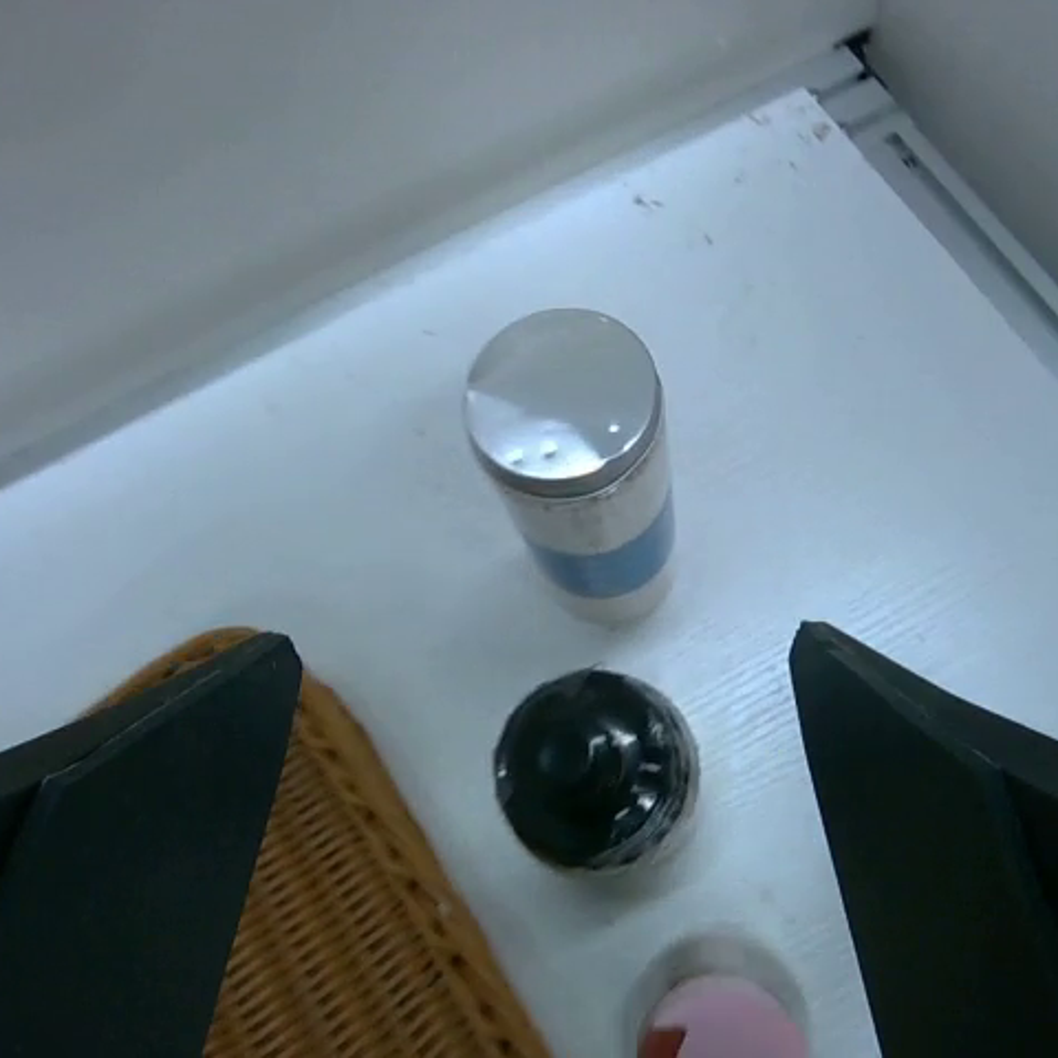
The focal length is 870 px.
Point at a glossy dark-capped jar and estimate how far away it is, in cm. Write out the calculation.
Position in the image: (596, 768)
Edges: (504, 815), (685, 724)
Size in pixels = sqrt((685 - 504)^2 + (815 - 724)^2) = 203 px
Actual size: about 5.9 cm
Distance from the camera = focal length * actual size / size in pixels = 870 * 5.9 / 203 = 25.3 cm
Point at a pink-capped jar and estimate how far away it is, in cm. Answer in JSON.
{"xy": [721, 1026], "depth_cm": 22.7}
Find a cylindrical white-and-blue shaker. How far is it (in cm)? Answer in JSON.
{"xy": [571, 452], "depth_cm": 24.5}
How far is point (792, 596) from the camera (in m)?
0.370
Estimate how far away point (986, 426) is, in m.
0.384
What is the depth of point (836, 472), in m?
0.387
